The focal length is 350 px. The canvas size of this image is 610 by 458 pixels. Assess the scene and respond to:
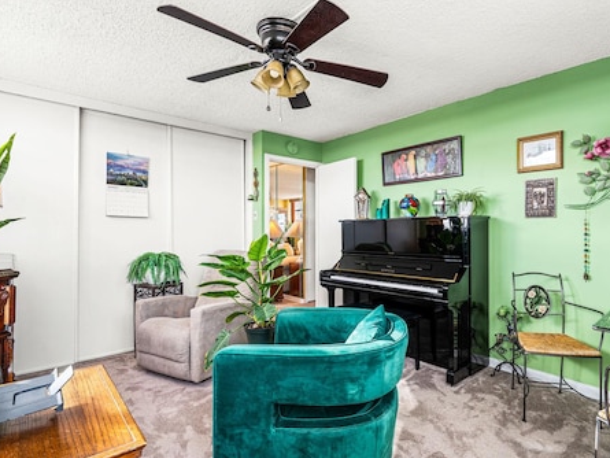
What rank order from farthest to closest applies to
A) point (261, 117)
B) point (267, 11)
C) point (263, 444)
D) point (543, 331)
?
point (261, 117) → point (543, 331) → point (267, 11) → point (263, 444)

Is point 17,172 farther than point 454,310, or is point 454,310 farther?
point 17,172

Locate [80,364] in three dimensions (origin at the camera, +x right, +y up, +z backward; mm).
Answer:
(-2034, -1251, -3603)

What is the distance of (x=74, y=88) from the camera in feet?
11.1

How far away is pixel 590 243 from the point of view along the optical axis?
2.32 m

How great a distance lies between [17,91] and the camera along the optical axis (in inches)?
132

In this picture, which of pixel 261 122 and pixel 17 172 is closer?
pixel 17 172

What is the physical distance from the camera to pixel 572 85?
2405 mm

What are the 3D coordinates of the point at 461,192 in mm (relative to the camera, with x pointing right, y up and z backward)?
(1518, 350, -3134)

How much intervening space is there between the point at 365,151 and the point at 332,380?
3.41m

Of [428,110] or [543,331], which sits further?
[428,110]

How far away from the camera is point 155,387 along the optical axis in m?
2.91

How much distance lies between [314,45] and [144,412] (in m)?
2.73

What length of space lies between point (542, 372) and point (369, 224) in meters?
2.03

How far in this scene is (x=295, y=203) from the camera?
863cm

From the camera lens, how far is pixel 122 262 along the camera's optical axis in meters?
3.89

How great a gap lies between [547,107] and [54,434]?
3394mm

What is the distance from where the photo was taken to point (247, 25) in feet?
7.23

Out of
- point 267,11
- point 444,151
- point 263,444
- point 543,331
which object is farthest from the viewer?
point 444,151

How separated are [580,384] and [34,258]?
4634 millimetres

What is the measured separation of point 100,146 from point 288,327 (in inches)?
114

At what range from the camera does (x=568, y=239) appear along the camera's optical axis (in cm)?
244

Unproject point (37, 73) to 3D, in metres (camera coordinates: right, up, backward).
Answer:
(-2.10, 1.26, -3.13)
